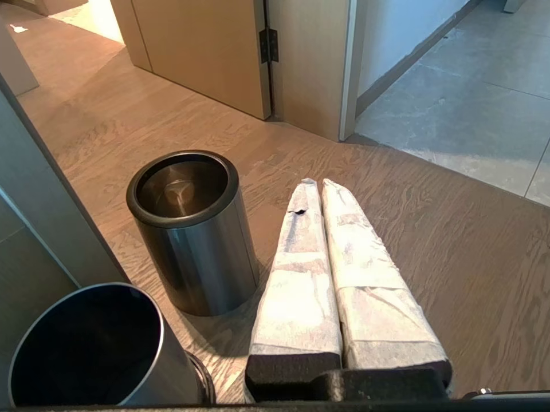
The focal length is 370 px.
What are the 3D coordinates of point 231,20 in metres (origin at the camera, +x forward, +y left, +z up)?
(1.153, 0.134, 0.573)

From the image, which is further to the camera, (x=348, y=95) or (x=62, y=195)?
(x=348, y=95)

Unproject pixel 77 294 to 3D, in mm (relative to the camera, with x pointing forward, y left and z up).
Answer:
(553, 293, -132)

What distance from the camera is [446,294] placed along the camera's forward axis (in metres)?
0.83

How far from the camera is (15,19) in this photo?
2.13 m

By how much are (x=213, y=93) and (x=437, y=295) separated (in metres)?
1.06

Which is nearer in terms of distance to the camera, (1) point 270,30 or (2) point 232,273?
(2) point 232,273

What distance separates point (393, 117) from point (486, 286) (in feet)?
2.32

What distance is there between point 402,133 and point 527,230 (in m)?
0.50

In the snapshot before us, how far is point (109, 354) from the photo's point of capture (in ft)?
2.13

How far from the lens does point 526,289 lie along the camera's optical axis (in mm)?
826

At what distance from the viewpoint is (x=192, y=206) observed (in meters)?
0.77

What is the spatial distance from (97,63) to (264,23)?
97.7cm

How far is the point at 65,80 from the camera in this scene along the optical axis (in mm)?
1610

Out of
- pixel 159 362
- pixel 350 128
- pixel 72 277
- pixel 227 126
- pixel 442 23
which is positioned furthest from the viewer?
pixel 442 23

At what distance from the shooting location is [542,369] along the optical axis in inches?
27.74

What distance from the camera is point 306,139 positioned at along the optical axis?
125.2 cm

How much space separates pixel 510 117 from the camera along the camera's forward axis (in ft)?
4.25

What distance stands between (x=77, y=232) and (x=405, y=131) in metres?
1.07

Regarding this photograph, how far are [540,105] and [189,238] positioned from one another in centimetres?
140.4

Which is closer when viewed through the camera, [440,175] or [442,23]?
[440,175]

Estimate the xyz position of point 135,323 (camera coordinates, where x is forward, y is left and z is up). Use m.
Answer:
(0.623, 0.234, -0.198)

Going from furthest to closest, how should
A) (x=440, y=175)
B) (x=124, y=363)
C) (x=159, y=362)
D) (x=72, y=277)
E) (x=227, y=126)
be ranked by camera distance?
(x=227, y=126)
(x=440, y=175)
(x=124, y=363)
(x=72, y=277)
(x=159, y=362)
